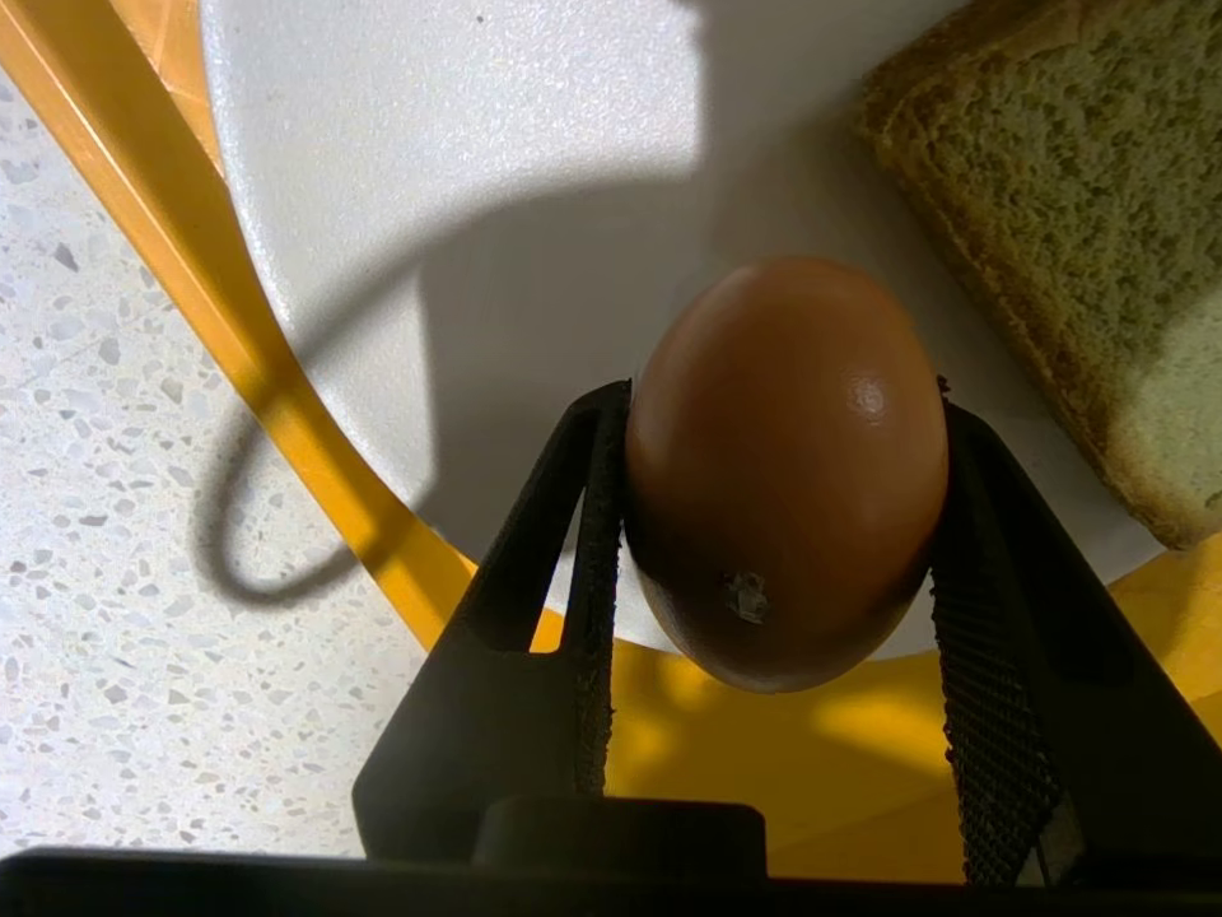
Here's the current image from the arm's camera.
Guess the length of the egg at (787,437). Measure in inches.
about 2.2 in
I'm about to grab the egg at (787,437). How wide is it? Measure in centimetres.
about 3.9 cm
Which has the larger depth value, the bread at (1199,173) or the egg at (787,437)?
the bread
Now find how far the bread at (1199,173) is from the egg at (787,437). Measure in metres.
about 0.080 m
